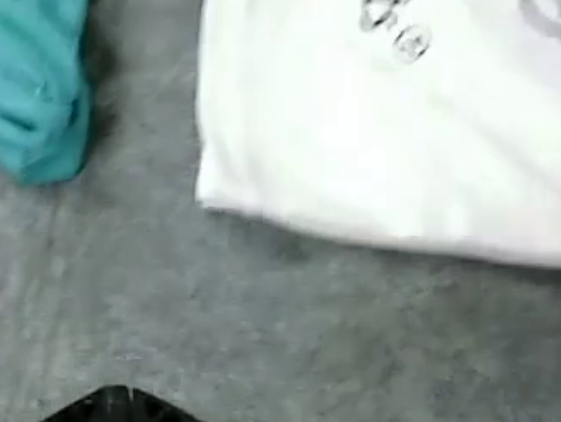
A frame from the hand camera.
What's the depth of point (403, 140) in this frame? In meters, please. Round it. ~0.29 meters.
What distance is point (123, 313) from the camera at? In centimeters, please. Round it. ~28 centimeters.
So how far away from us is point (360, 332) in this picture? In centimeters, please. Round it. ~28 centimeters.
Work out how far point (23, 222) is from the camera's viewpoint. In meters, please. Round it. ~0.28 meters.
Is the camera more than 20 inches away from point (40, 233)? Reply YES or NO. NO.
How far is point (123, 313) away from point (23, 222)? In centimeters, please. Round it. ~5 centimeters.
